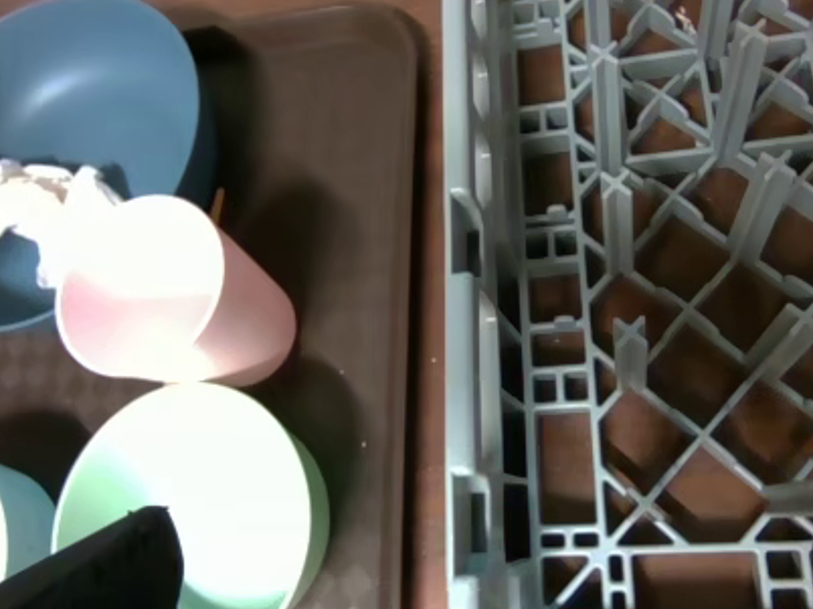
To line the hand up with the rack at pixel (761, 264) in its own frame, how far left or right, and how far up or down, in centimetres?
To line the gripper up with the rack at pixel (761, 264) in its own frame, it should move 11.6 centimetres right and 2.4 centimetres down.

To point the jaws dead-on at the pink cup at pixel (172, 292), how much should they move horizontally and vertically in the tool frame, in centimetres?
To line the gripper up with the pink cup at pixel (172, 292) in its own frame, it should move 14.5 centimetres left and 4.1 centimetres down.

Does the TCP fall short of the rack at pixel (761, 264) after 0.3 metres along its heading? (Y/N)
N

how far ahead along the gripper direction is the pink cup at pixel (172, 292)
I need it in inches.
8.0 inches in the pointing direction.

